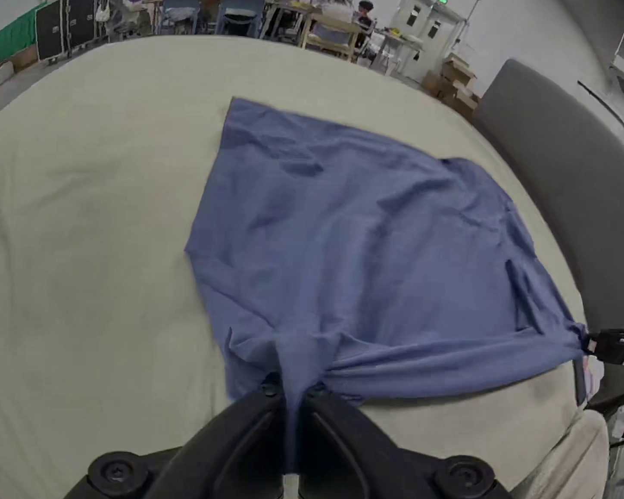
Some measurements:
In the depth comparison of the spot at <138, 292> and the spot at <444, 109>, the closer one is the spot at <138, 292>.
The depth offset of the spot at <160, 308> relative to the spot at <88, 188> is -3.5 cm.
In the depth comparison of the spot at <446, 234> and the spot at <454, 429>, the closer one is the spot at <454, 429>.
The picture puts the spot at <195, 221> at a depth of 21.4 cm.
